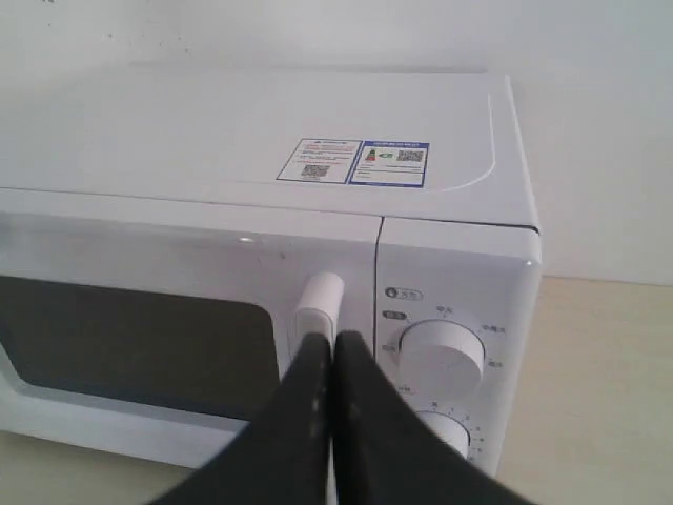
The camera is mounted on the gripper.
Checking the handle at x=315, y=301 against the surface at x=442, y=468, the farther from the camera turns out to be the handle at x=315, y=301.
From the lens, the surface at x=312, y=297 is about 26.3 centimeters away.
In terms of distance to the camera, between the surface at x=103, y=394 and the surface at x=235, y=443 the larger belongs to the surface at x=103, y=394.
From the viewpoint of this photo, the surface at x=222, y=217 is 29.7 centimeters away.
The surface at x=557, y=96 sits 51.6 centimeters from the camera.
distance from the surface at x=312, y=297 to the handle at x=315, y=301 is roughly 0.5 centimeters
